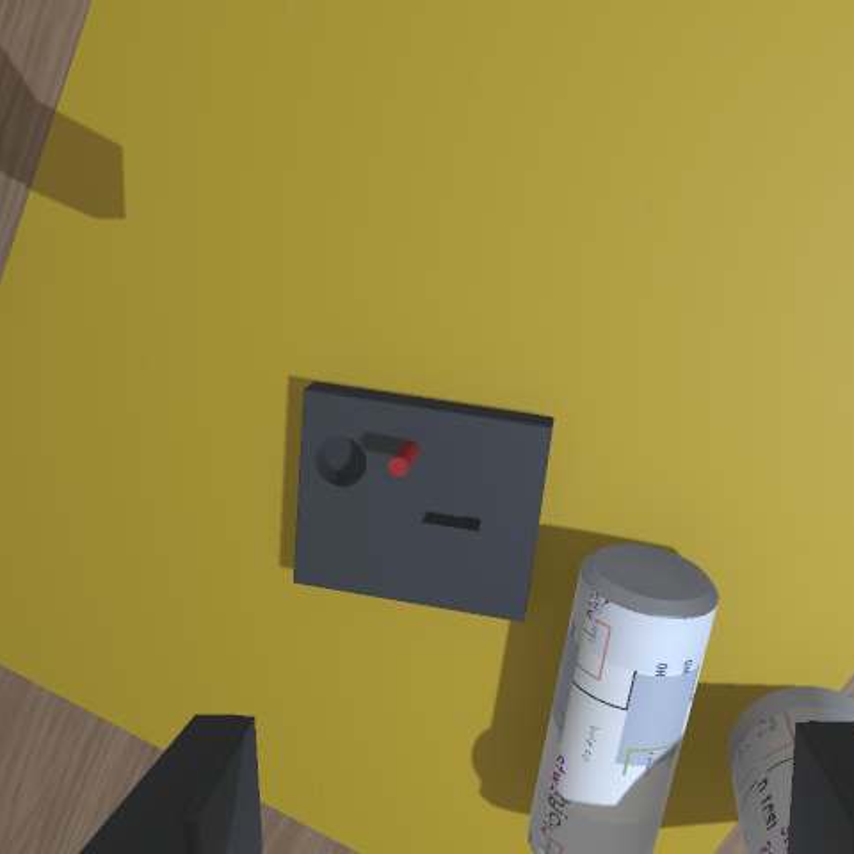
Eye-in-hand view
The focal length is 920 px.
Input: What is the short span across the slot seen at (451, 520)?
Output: 0.6 cm.
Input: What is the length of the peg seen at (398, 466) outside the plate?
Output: 2.1 cm.
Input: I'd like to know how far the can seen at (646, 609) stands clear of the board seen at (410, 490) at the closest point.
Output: 2.0 cm.
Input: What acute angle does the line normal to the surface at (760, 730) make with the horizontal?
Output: 0 deg.
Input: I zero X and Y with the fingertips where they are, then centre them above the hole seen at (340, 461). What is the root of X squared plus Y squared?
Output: 10.7 cm.
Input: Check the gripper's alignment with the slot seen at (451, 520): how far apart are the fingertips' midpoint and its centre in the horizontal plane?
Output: 8.6 cm.
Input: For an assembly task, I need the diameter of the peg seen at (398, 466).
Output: 0.8 cm.
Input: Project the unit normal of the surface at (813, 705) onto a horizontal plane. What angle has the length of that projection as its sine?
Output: 89 deg.
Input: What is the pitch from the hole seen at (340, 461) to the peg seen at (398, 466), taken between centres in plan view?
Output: 2.9 cm.
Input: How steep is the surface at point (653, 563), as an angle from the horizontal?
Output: 90 deg.
